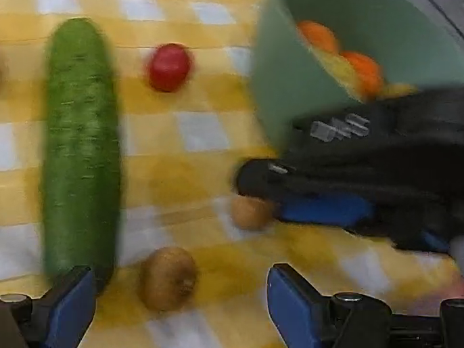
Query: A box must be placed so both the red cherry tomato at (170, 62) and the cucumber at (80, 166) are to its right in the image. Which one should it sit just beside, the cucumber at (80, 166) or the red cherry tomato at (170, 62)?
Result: The cucumber.
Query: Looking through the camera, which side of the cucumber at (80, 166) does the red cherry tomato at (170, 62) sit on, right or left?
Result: Right.
